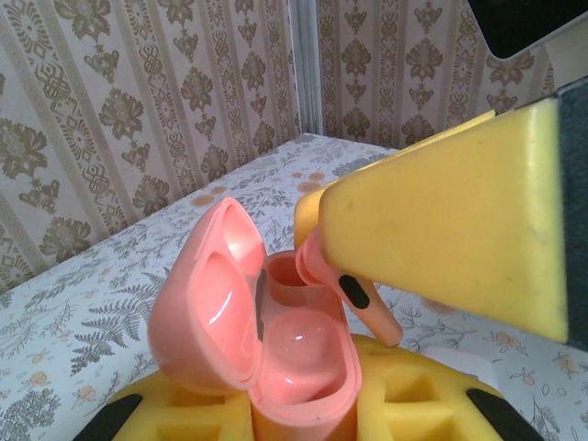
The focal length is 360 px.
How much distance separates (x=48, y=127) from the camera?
450 mm

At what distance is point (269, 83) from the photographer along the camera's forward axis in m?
0.742

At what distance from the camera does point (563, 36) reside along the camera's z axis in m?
0.106

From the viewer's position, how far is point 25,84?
16.55 inches

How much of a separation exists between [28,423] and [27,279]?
237 mm

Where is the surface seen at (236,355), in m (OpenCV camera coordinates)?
(-0.011, 0.024, 0.065)

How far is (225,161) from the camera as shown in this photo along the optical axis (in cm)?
70.2

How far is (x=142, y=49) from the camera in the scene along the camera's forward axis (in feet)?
1.697

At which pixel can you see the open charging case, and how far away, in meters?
(285, 367), 0.070 meters

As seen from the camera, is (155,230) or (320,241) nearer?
(320,241)

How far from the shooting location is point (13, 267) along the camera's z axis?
460mm

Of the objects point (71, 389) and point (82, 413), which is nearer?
point (82, 413)

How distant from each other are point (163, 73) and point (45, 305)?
0.366 m

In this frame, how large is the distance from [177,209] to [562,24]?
1.837 ft

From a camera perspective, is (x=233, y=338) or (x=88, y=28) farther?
(x=88, y=28)

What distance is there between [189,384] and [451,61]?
70.0cm

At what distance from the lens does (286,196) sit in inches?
23.45

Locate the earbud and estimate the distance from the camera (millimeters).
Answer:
(356, 294), 69 millimeters

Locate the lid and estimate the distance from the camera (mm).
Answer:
(207, 312), 64 mm

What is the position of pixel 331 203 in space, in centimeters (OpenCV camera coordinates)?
(0.6, -0.3, 6.5)
